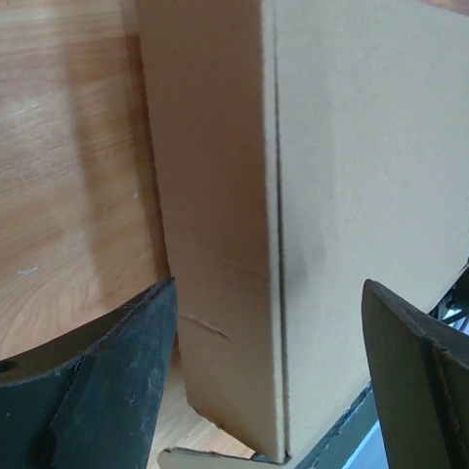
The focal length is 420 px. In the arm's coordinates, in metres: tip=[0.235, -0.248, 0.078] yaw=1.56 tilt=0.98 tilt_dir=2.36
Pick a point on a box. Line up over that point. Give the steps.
Box: pixel (318, 97)
Where the gripper would land: (268, 287)
Error right in the picture ≈ 0.016 m
Error up in the picture ≈ 0.065 m
Picture right, in the arm's axes = (cos(yaw), sin(yaw)) = (cos(1.56), sin(1.56)) = (0.011, 1.000)
Picture up, in the arm's axes = (-sin(yaw), cos(yaw)) = (-1.000, 0.011)
Move = error right × picture right + error up × picture up = 0.016 × (0.011, 1.000) + 0.065 × (-1.000, 0.011) = (-0.065, 0.017) m
New position = tip + move = (0.235, -0.248) + (-0.065, 0.017) = (0.170, -0.231) m
Length of the move = √((-0.065)² + 0.017²) = 0.067 m
Lined up already (within 0.02 m)? 0.067 ≥ 0.02, so no
